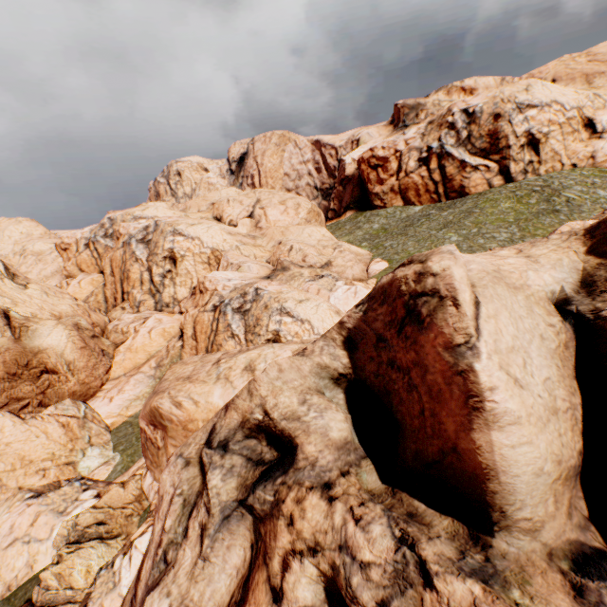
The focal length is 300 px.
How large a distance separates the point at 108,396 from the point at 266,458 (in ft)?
91.2

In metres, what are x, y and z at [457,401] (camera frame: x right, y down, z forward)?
(1.47, 0.94, 2.90)

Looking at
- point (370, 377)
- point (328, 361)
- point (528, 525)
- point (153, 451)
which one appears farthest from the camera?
point (153, 451)

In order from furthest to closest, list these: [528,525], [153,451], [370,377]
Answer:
[153,451], [370,377], [528,525]

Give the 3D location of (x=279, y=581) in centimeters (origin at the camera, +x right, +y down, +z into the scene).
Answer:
(-25, 284, 309)

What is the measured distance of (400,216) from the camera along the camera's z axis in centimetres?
5181

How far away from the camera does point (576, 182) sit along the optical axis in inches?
1588

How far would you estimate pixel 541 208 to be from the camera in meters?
37.5

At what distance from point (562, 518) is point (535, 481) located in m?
0.49

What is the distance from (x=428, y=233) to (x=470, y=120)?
2184cm

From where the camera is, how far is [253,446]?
15.4 ft

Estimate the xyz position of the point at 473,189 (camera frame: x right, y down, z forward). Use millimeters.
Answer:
(26574, -17840, 47375)

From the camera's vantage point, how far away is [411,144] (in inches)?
2051

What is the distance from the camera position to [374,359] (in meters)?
4.28

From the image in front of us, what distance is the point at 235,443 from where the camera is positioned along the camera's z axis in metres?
4.73

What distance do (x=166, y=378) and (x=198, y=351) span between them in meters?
19.1

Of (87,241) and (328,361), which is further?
(87,241)

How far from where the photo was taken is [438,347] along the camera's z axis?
10.0ft

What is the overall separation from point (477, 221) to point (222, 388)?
4195 cm

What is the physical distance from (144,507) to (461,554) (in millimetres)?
8161

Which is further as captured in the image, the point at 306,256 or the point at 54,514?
the point at 306,256

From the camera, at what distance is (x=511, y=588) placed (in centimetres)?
227

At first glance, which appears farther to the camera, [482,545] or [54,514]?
[54,514]
